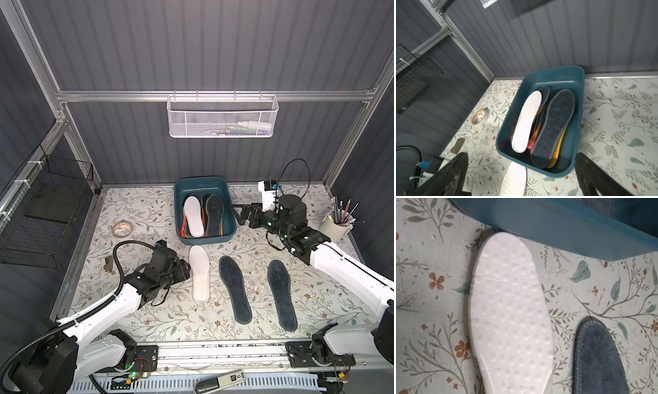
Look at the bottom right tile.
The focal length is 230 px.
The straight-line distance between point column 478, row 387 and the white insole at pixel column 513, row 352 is 37 millimetres.
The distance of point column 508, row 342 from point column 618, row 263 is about 187 millimetres.
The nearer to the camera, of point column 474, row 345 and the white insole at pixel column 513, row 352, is point column 474, row 345.
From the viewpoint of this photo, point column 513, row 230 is 187 millimetres away.
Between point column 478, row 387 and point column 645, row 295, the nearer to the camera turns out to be point column 478, row 387.
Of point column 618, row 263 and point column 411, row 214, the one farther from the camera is point column 618, row 263.
